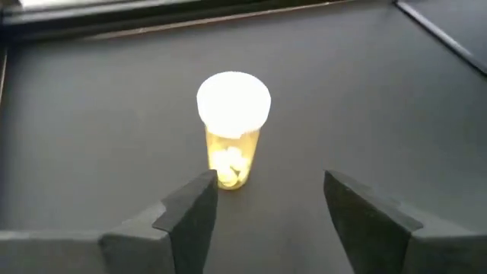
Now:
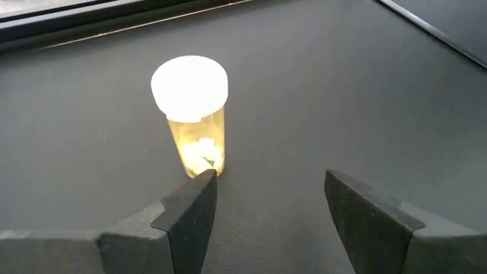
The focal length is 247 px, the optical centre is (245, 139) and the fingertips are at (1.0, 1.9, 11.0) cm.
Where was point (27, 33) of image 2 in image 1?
[65, 25]
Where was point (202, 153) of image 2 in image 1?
[232, 164]
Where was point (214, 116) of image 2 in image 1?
[250, 132]
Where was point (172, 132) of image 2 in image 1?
[208, 142]
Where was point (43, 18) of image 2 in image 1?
[83, 11]
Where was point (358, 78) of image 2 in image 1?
[386, 95]
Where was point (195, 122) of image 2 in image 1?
[235, 138]
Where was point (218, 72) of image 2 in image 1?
[262, 94]
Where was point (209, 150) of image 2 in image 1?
[240, 162]
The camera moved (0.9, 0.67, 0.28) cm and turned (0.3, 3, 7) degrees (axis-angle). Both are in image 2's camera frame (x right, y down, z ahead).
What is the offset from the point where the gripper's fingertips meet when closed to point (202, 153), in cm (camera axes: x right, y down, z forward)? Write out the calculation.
In image 1: (232, 164)
Lens distortion: small
Without the rotation = (232, 164) rotated by (-0.3, -3, -7) degrees = (222, 168)
Disparity in x = 222 − 202 = 20 px
Pixels from centre = 222 − 245 = -23 px
Depth = (focal length × move right − pixels from centre × move ahead) ÷ disparity = (247 × 0.9 − (-23) × 0.28) ÷ 20 = (222.3 − (-6.44)) ÷ 20 = 228.74 ÷ 20 = 11.4 cm
Right of the camera = (x − centre x) × depth ÷ focal length = (202 − 245) × 11.4 ÷ 247 = -2.0 cm
Down from the camera = (y − centre y) × depth ÷ focal length = (153 − 139) × 11.4 ÷ 247 = 0.6 cm
Offset = (right, down, depth) − fingertips = (-2.0, 0.6, 11.4) − (1.0, 1.9, 11.0) = (-3.0, -1.3, 0.4) cm
Between the fingers? maybe
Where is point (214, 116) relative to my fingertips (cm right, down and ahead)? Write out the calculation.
In image 1: (250, 132)
Lens distortion: small
Without the rotation = (250, 132) rotated by (-0.3, -3, -7) degrees = (236, 134)
Disparity in x = 236 − 214 = 22 px
Pixels from centre = 236 − 245 = -9 px
Depth = (focal length × move right − pixels from centre × move ahead) ÷ disparity = (247 × 0.9 − (-9) × 0.28) ÷ 22 = (222.3 − (-2.52)) ÷ 22 = 224.82 ÷ 22 = 10.2 cm
Right of the camera = (x − centre x) × depth ÷ focal length = (214 − 245) × 10.2 ÷ 247 = -1.3 cm
Down from the camera = (y − centre y) × depth ÷ focal length = (116 − 139) × 10.2 ÷ 247 = -0.9 cm
Offset = (right, down, depth) − fingertips = (-1.3, -0.9, 10.2) − (1.0, 1.9, 11.0) = (-2.3, -2.8, -0.8) cm
Between the fingers? no
